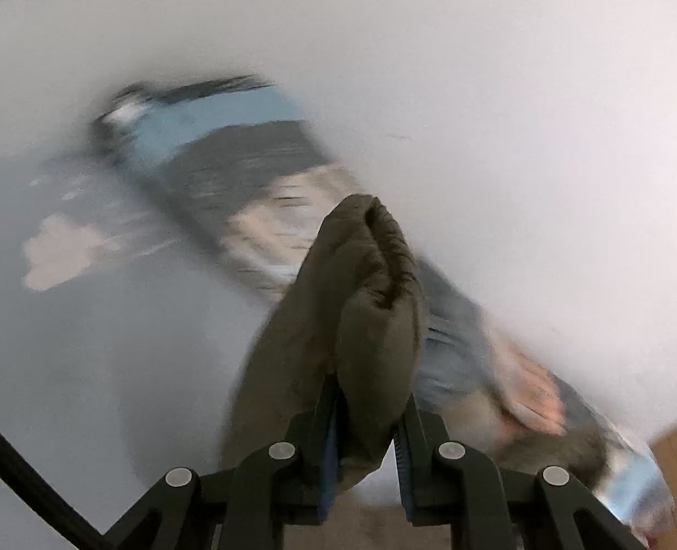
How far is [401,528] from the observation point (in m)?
0.31

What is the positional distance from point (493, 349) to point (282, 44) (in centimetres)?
85.0

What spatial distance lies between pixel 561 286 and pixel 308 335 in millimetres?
943

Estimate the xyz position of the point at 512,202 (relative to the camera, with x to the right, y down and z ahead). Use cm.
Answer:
(45.3, -20.0, 80.2)

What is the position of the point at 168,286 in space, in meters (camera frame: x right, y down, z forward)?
(-0.218, 0.012, 0.398)

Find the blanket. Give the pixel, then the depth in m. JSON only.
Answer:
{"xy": [237, 160], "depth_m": 0.498}

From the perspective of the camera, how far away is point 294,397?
0.13 metres

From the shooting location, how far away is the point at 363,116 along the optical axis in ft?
2.80

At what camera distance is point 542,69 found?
2.119 ft

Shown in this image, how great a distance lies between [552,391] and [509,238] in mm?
419

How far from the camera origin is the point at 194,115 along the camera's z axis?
18.99 inches

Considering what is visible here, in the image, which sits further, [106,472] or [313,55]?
[313,55]

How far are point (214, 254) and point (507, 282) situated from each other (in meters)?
0.77

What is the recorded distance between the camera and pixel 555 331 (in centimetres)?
86.5

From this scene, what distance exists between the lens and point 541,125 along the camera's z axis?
705 millimetres

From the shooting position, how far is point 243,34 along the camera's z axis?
571 millimetres

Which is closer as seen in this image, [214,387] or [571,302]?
[214,387]

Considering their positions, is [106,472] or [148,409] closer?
[106,472]
